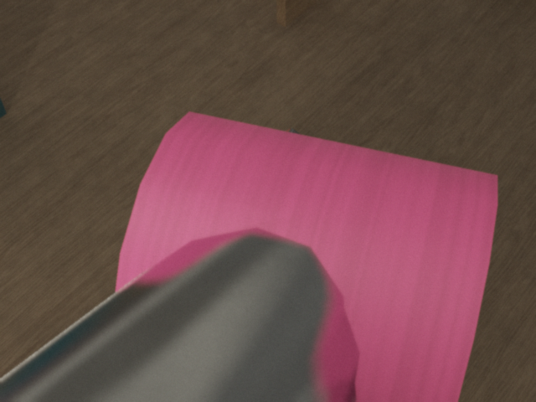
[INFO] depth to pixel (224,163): 0.27 meters
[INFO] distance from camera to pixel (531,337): 1.65 meters
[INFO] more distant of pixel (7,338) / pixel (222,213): pixel (7,338)
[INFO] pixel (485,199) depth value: 0.26 meters
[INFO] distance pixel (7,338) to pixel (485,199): 1.56 meters
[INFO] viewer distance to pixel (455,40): 2.23 meters
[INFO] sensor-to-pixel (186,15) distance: 2.32 meters
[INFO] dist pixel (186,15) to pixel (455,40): 0.79 meters
